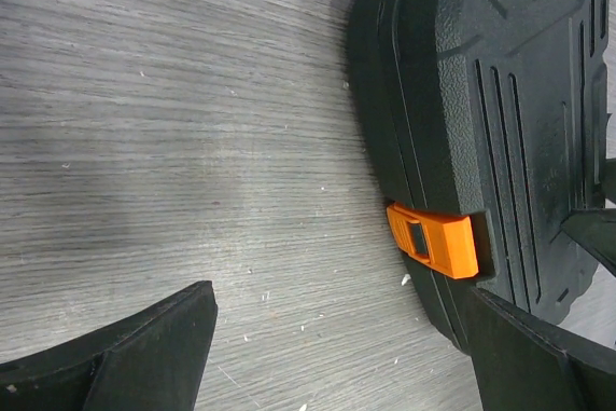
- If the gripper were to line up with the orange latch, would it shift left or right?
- right
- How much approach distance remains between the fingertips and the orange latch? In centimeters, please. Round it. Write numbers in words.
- five centimetres
